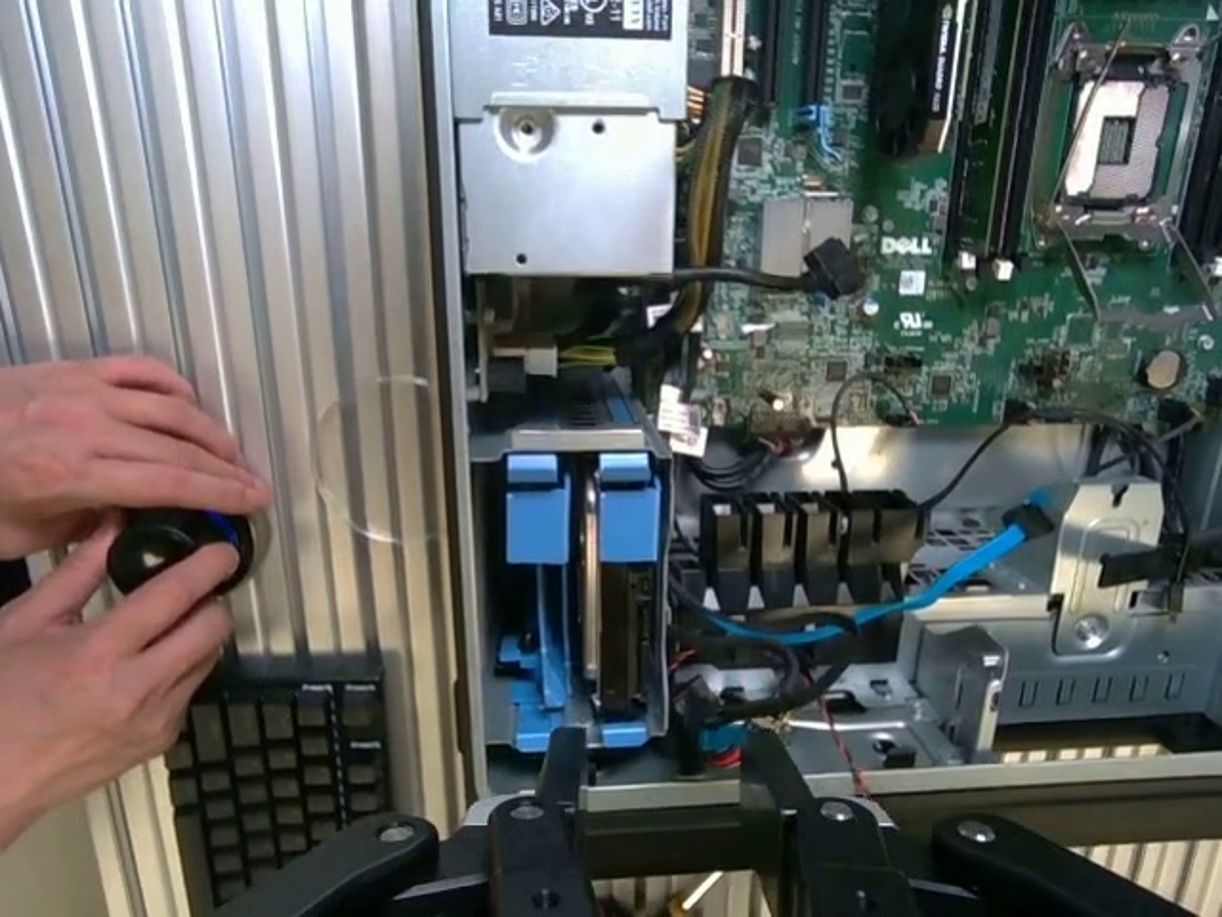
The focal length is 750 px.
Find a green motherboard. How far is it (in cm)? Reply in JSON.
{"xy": [999, 304], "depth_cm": 38.7}
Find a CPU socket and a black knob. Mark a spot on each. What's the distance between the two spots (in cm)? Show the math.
CPU socket: at (1117, 104), depth: about 36.1 cm
Black knob: at (159, 539), depth: about 36.1 cm
Difference across the image: about 51.1 cm
Depth difference = 36.1 - 36.1 = 0.0 cm
Straight-line distance = sqrt(difference across the image^2 + depth difference^2) = sqrt(51.1^2 + 0.0^2) = 51.1 cm
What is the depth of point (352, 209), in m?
0.374
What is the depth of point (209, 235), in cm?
37.2
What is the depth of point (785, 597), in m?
0.335
